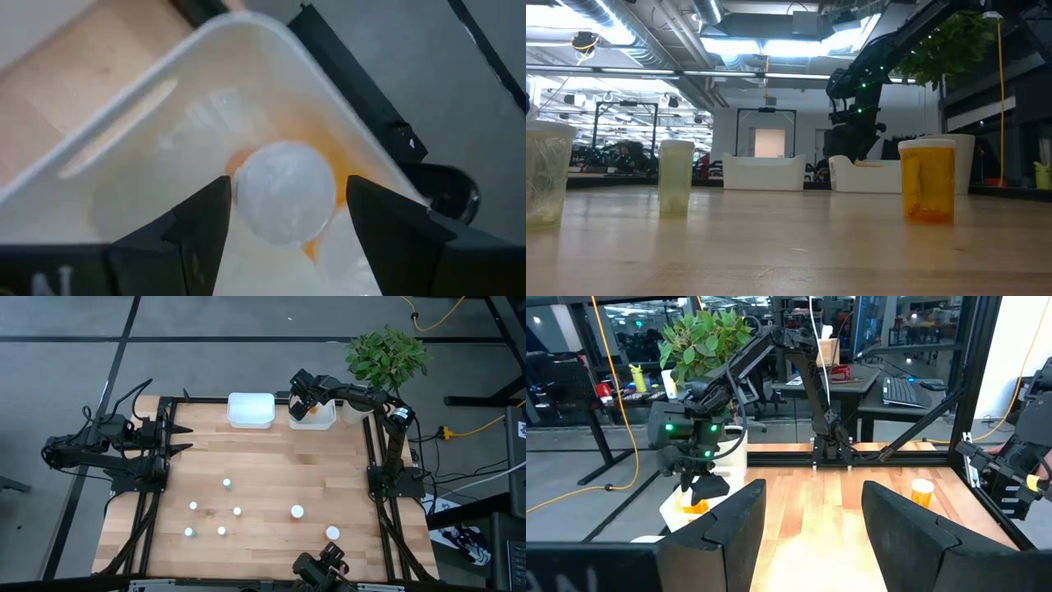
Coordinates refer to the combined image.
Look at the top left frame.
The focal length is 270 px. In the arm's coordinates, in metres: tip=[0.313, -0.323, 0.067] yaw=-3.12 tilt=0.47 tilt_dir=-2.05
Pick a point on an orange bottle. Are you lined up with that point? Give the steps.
Orange bottle: pixel (286, 192)
Where the gripper would land: (288, 194)
Error right in the image: about -0.004 m
Error up in the image: about 0.001 m
Image right, in the arm's axes = (cos(yaw), sin(yaw)) = (cos(-3.12), sin(-3.12)) = (-1.000, -0.022)
Image up, in the arm's axes = (-sin(yaw), cos(yaw)) = (0.022, -1.000)
Move = error right * image right + error up * image up = -0.004 * (-1.000, -0.022) + 0.001 * (0.022, -1.000) = (0.004, -0.001) m
Target = tip + move = (0.313, -0.323) + (0.004, -0.001) = (0.317, -0.324) m
Length of the move = sqrt(0.004^2 + (-0.001)^2) = 0.004 m
Lined up (within 0.02 m)? 0.004 < 0.02, so yes
